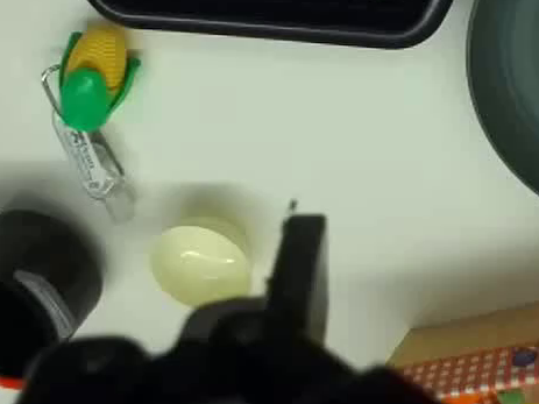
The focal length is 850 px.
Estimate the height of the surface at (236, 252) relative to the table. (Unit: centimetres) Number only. 2.8
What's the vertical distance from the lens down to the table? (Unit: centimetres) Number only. 50.7
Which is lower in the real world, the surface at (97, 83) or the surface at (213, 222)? surface at (213, 222)
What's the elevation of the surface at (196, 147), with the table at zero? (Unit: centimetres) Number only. 0.0
